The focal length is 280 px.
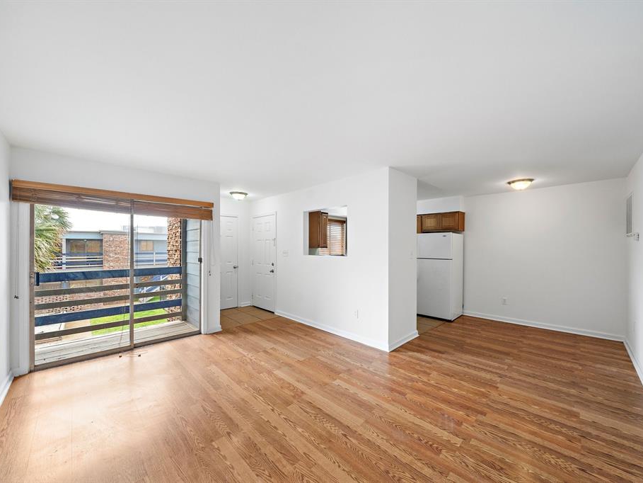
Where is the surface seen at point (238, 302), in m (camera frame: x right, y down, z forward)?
(-1.91, 1.42, 6.58)

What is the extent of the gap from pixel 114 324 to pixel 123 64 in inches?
140

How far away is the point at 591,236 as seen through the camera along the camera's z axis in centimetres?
435

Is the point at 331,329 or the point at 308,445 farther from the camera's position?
the point at 331,329

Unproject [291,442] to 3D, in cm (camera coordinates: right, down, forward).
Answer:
(-21, 148, 206)

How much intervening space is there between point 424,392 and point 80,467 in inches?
107

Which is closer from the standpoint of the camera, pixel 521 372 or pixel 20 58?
pixel 20 58

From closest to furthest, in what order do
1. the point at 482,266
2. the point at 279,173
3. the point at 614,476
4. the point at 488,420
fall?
1. the point at 614,476
2. the point at 488,420
3. the point at 279,173
4. the point at 482,266

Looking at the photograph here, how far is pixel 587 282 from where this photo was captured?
4371 mm

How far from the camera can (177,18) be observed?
1372mm

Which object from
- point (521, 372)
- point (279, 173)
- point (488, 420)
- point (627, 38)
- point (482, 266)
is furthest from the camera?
point (482, 266)

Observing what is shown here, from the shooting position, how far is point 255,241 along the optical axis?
21.5 ft

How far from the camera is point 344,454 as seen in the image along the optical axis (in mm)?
1938

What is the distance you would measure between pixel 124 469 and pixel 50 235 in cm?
302

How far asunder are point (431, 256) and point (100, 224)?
18.0 ft

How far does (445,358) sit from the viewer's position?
355cm

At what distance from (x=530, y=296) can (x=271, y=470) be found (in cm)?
520

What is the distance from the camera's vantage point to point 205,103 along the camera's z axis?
2.20 m

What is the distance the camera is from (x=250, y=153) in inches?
132

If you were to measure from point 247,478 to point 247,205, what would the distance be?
564 centimetres

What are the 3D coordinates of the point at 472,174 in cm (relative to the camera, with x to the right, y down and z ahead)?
(225, -99, 403)

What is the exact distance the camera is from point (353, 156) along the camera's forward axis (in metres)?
3.41

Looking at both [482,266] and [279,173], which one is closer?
[279,173]
